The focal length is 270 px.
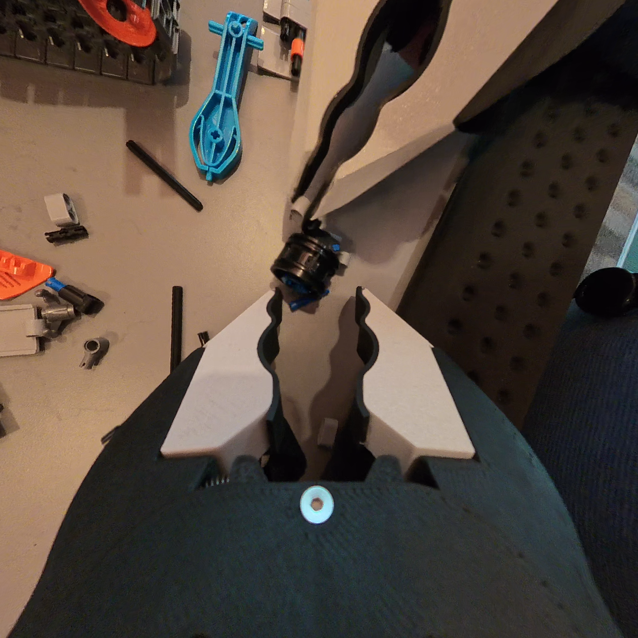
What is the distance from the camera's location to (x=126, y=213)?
0.142 m

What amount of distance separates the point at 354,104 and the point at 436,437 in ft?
0.627

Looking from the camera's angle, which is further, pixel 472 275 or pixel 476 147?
pixel 476 147

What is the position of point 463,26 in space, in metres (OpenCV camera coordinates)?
(0.044, -0.090, 0.082)

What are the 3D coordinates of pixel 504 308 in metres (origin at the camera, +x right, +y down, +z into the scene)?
(0.110, -0.006, 0.158)

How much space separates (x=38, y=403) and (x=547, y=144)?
0.320 meters

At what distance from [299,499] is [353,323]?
120 millimetres

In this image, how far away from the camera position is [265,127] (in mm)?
157

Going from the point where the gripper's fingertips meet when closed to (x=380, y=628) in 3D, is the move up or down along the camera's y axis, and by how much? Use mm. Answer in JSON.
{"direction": "down", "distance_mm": 58}

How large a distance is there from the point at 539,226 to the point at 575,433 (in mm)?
119

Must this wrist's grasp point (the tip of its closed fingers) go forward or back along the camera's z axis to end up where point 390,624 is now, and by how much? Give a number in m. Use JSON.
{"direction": "back", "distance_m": 0.115}

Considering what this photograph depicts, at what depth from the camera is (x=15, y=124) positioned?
0.134 metres

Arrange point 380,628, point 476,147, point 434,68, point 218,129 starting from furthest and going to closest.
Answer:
point 476,147
point 218,129
point 434,68
point 380,628

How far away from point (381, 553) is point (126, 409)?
5.78 inches

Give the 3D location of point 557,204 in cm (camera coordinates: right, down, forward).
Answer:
(14.9, -7.1, 16.7)

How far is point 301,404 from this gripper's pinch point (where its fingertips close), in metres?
0.066

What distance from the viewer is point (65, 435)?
0.440 feet

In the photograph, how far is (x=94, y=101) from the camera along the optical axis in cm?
14.1

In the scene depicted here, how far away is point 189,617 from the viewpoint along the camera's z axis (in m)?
0.038

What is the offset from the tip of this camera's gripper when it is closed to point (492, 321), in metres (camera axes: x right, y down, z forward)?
(0.101, 0.017, 0.005)

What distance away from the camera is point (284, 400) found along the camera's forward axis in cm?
15.4

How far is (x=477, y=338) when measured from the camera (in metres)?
0.154

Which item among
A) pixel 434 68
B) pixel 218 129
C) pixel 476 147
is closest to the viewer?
pixel 434 68

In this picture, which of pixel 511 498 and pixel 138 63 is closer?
pixel 511 498

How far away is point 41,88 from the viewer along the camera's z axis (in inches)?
5.37

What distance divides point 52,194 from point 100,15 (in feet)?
0.282

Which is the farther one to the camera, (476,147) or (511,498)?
(476,147)
